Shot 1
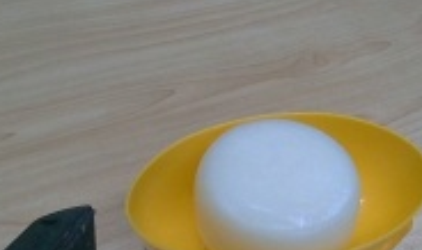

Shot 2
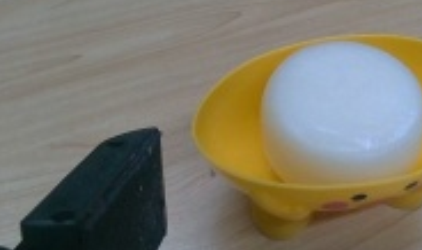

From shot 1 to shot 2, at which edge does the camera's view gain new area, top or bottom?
Bottom.
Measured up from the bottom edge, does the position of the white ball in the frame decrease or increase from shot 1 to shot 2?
Increase.
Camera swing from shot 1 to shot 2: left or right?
Left.
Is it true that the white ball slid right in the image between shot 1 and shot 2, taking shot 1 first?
Yes.
